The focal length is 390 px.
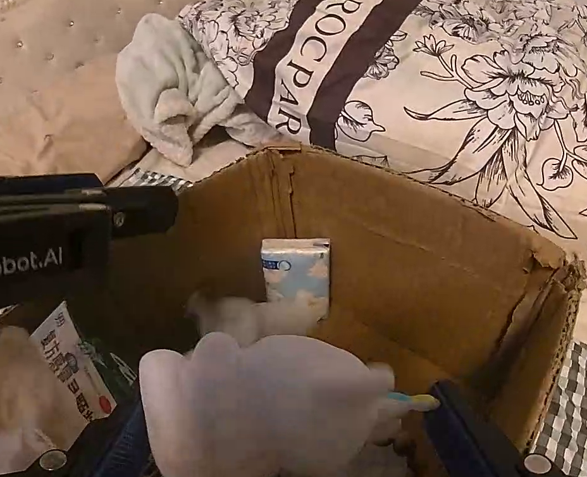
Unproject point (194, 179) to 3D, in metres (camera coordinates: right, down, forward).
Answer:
(-0.144, -0.088, 0.557)

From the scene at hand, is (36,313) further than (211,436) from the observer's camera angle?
Yes

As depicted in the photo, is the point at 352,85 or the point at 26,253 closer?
the point at 26,253

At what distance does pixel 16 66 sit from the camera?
88.1 cm

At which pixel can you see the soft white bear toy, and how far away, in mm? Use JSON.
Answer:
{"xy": [259, 409], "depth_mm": 84}

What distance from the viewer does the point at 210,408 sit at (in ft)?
0.27

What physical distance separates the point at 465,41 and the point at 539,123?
0.12 m

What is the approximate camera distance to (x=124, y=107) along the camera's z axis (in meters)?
0.56

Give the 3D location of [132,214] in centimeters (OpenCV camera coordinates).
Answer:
(-5.5, -0.9, 12.6)

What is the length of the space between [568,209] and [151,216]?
0.35m

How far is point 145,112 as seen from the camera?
0.55 m

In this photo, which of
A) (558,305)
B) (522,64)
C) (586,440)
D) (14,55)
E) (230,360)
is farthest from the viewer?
(14,55)

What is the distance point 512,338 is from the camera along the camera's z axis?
0.21m

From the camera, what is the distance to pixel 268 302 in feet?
1.04

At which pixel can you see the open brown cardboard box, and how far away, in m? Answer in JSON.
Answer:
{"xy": [424, 256], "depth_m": 0.241}

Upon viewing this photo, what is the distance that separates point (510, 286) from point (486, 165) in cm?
17.3

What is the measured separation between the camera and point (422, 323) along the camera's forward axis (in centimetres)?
27.0

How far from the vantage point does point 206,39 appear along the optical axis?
491 mm

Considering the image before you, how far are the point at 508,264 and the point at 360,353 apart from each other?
14.6 cm
